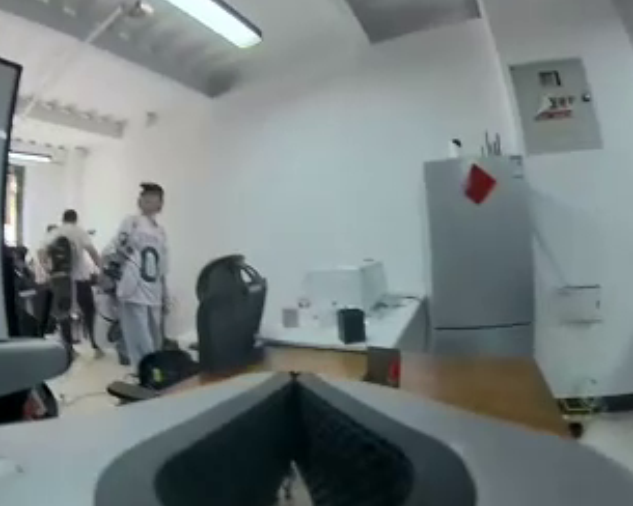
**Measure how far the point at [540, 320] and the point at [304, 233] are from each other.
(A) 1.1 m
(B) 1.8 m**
B

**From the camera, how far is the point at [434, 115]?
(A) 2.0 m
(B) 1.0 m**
A

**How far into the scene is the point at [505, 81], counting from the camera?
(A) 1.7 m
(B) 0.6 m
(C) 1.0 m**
A

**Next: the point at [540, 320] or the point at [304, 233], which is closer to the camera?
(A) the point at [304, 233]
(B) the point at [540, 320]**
B

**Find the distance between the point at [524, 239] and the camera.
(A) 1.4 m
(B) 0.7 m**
A

